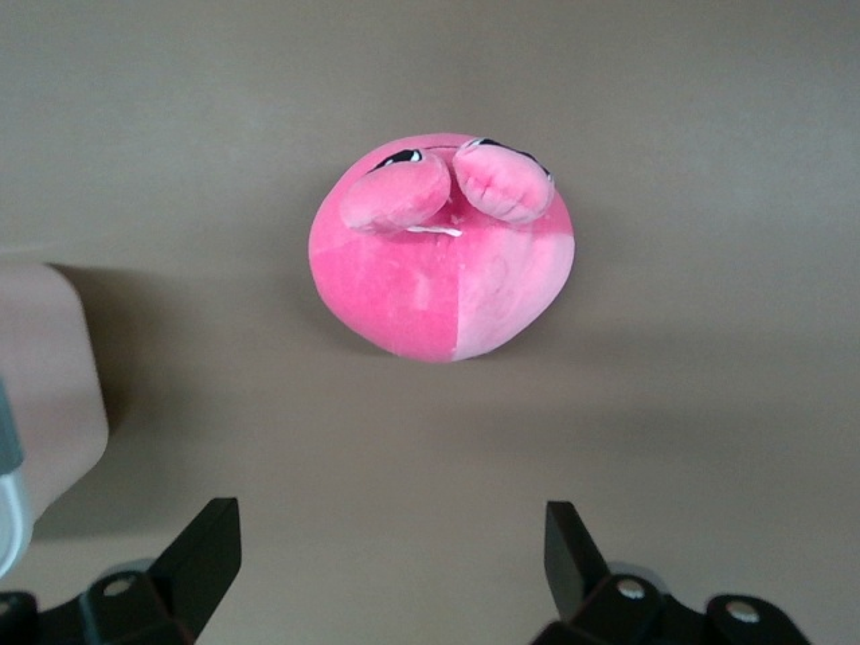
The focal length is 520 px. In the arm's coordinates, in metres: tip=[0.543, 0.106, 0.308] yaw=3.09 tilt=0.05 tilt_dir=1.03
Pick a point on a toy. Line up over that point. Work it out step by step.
Toy: pixel (444, 249)
Where the gripper would land: (422, 363)
Error right in the image ~ 0.016 m
Error up in the image ~ 0.079 m
Image right, in the arm's axes = (cos(yaw), sin(yaw)) = (cos(3.09), sin(3.09)) = (-0.999, 0.052)
Image up, in the arm's axes = (-sin(yaw), cos(yaw)) = (-0.052, -0.999)
Move = error right * image right + error up * image up = 0.016 * (-0.999, 0.052) + 0.079 * (-0.052, -0.999) = (-0.020, -0.078) m
New position = tip + move = (0.543, 0.106) + (-0.020, -0.078) = (0.523, 0.028) m
Length of the move = sqrt((-0.020)**2 + (-0.078)**2) = 0.081 m
Lined up already (within 0.02 m)? 0.081 >= 0.02, so no
